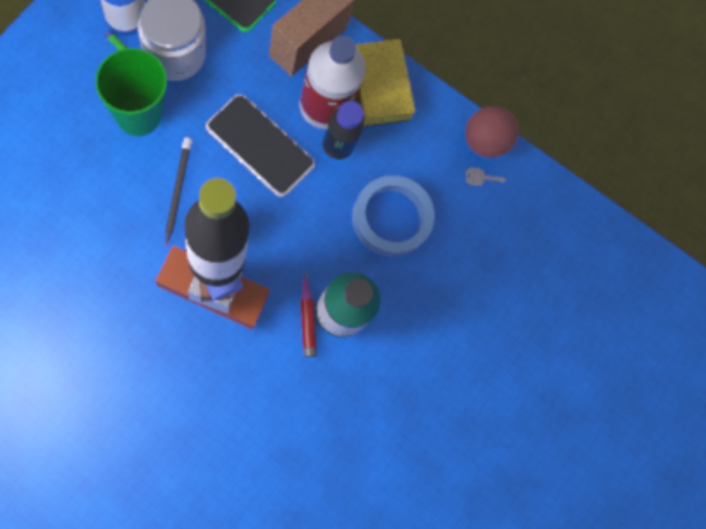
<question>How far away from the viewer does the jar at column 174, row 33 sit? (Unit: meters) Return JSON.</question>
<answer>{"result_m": 1.026}</answer>
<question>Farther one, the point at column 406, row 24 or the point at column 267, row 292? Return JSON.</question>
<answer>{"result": "point at column 406, row 24"}</answer>
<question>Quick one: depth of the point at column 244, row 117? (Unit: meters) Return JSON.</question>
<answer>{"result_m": 1.110}</answer>
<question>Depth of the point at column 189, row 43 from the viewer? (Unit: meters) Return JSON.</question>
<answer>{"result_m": 1.034}</answer>
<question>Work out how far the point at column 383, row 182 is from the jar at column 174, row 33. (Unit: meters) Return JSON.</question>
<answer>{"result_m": 0.326}</answer>
